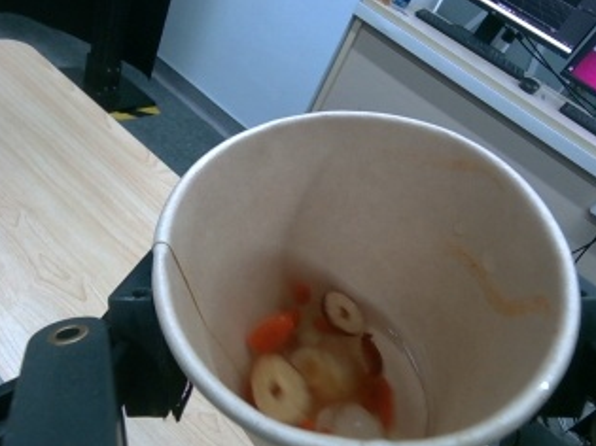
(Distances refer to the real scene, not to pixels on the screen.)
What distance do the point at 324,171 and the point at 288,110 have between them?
1.522 meters

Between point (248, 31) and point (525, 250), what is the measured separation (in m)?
1.627

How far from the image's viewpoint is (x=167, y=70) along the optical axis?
1807 millimetres

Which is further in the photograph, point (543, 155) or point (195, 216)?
point (543, 155)

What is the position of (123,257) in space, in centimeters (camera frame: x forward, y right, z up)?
(39.3, -16.6, -3.3)

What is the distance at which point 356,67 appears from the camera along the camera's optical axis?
1394 mm

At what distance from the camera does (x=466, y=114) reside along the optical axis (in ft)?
4.122

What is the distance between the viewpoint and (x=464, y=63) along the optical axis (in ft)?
3.978

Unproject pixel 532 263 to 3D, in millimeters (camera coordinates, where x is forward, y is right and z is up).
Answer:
(77, 45, -8)

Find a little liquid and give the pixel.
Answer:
[320, 360]

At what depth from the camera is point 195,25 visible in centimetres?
163.6

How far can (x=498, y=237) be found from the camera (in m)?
0.087

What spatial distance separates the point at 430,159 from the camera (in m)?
0.096

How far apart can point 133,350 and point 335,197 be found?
2.66 inches

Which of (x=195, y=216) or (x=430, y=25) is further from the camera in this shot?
(x=430, y=25)

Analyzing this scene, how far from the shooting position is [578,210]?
1178 millimetres

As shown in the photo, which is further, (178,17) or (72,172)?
(178,17)
